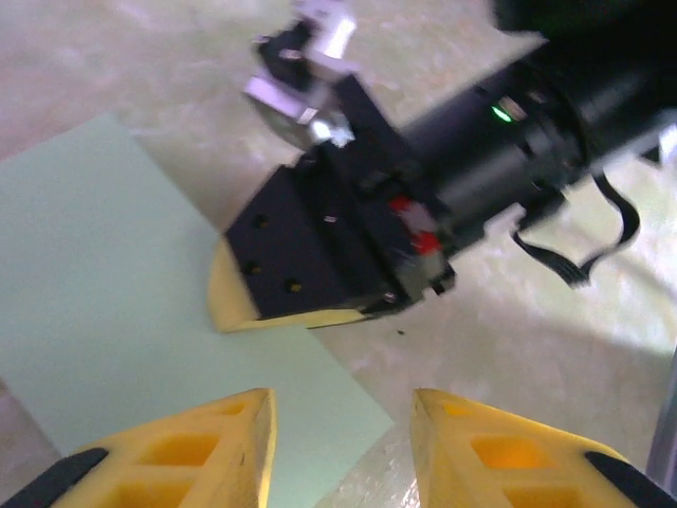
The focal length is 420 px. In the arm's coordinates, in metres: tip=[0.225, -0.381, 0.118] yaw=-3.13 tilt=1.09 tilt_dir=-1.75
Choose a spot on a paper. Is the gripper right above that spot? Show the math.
Paper: pixel (111, 348)
Spot straight below the gripper: (261, 438)
Offset right in the picture ≈ -0.068 m
Offset up in the picture ≈ 0.031 m
Picture right, in the arm's axes = (cos(yaw), sin(yaw)) = (cos(-3.13), sin(-3.13)) = (-1.000, -0.012)
Picture up, in the arm's axes = (-sin(yaw), cos(yaw)) = (0.012, -1.000)
Move = offset right × picture right + offset up × picture up = -0.068 × (-1.000, -0.012) + 0.031 × (0.012, -1.000) = (0.068, -0.030) m
Target = tip + move = (0.225, -0.381) + (0.068, -0.030) = (0.293, -0.411) m
Distance to move = √(0.068² + (-0.030)²) = 0.074 m
Lined up (within 0.02 m)? 0.074 ≥ 0.02, so no
